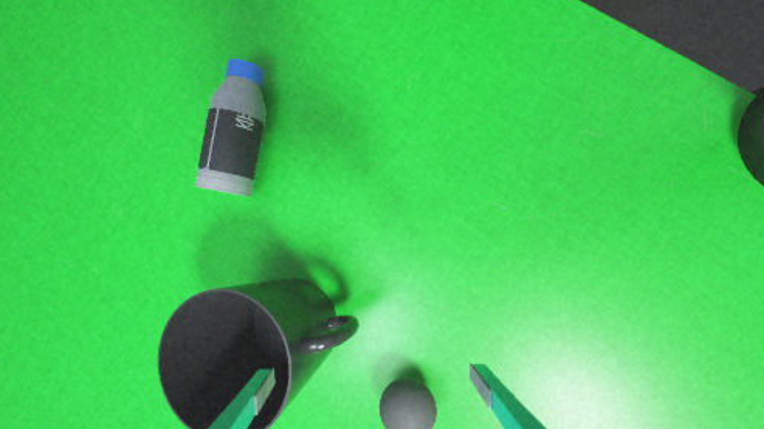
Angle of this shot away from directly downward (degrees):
11
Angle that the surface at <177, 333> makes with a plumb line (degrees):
2
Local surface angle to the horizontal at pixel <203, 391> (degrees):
88
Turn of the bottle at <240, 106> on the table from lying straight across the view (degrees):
79
